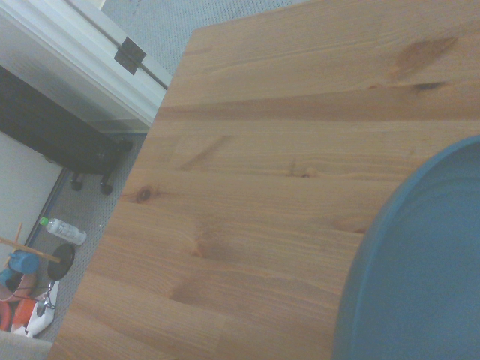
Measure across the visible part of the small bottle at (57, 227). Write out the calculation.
Physical span ≈ 21.5 cm
Edges: (41, 220), (85, 239)
Apparent span = √((85 - 41)² + (239 - 220)²) = 48 px
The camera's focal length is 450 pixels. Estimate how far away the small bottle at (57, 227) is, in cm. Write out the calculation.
Distance = focal length × physical span / apparent span = 450 × 21.5 / 48 = 201.6 cm
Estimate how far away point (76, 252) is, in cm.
206.5
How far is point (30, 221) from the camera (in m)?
2.37
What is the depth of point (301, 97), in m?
0.47
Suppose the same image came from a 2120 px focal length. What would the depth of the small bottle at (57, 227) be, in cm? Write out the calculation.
Distance = focal length × physical span / apparent span = 2120 × 21.5 / 48 = 949.6 cm
